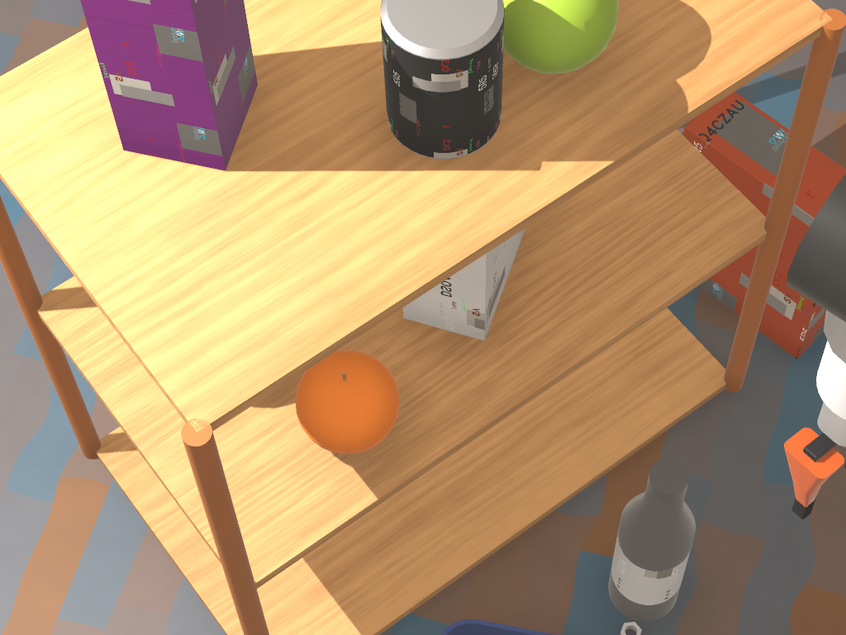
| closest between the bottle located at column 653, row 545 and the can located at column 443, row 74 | The can |
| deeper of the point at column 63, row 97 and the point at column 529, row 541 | The point at column 529, row 541 |
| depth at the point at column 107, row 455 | 1.60 m |
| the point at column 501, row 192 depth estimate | 1.12 m |
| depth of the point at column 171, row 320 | 1.08 m |
